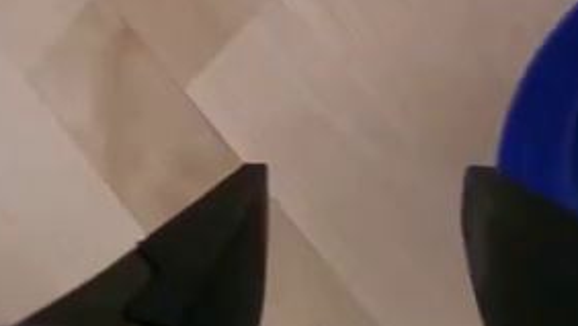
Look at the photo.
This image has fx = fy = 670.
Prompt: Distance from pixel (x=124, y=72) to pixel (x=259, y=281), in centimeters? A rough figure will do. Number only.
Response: 15

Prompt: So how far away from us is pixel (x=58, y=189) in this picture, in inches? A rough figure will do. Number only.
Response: 10

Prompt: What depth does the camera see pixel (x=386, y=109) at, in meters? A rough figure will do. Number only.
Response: 0.21

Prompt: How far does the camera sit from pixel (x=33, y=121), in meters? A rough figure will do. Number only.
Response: 0.25

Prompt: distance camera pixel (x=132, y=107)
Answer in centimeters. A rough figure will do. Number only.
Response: 24

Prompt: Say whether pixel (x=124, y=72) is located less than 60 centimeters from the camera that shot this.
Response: yes

